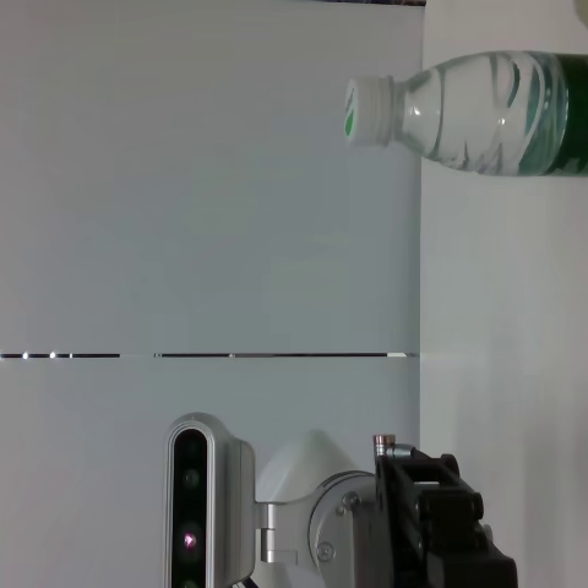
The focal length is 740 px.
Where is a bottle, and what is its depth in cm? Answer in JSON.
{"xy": [497, 113], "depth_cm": 34.5}
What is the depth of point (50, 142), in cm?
81.8
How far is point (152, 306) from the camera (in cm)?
84.1
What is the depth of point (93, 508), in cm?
84.3
